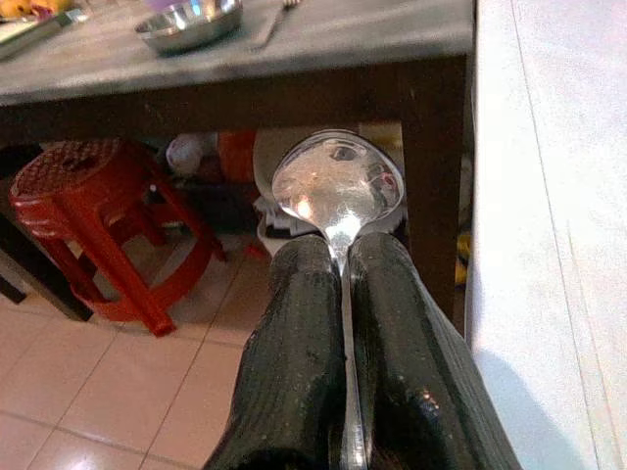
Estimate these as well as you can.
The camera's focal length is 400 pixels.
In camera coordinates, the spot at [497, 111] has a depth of 8.9 inches.
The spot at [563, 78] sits 9.2 inches from the camera.
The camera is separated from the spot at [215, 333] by 41.4 inches.
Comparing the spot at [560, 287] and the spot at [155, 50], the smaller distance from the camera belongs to the spot at [560, 287].
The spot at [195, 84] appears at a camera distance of 17.2 inches.
